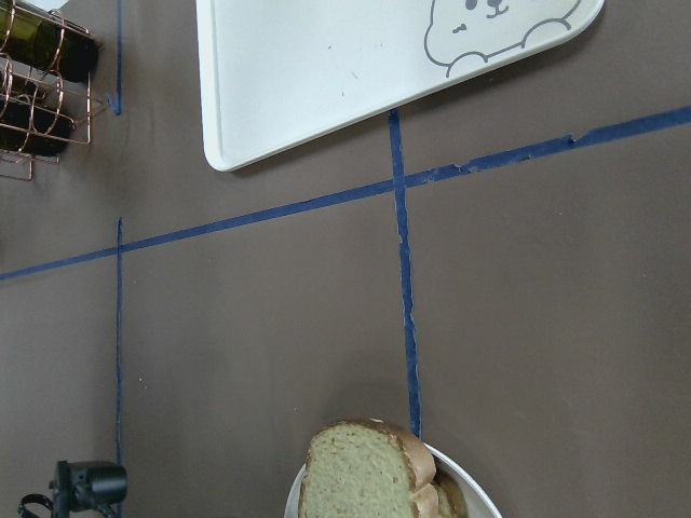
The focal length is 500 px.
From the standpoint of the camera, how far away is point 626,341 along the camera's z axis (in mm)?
301

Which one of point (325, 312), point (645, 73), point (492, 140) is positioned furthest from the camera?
point (325, 312)

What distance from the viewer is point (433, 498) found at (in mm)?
323

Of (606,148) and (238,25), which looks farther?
(238,25)

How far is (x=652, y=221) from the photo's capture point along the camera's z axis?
11.70 inches

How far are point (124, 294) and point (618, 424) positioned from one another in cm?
54.2

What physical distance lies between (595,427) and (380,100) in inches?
11.22

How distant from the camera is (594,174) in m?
0.32

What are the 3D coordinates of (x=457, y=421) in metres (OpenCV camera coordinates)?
(0.079, 0.118, 0.359)

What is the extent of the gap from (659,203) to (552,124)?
0.08 meters

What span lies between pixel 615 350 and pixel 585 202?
0.308ft

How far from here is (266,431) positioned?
46.5 cm

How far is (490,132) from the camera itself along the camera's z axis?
1.175 feet

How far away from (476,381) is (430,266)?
0.09 metres

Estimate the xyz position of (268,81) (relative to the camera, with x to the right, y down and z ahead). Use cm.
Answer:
(-7.7, -17.3, 49.1)

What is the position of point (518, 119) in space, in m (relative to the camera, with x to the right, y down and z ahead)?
(0.119, -0.096, 0.347)

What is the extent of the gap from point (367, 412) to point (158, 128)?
16.46 inches

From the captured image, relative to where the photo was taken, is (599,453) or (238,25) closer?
(599,453)

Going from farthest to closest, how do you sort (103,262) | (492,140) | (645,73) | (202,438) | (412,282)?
1. (103,262)
2. (202,438)
3. (412,282)
4. (492,140)
5. (645,73)

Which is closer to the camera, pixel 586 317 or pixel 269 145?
pixel 586 317

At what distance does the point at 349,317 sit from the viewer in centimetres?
41.9

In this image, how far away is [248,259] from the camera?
1.618 ft

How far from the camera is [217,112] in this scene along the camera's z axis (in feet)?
1.73
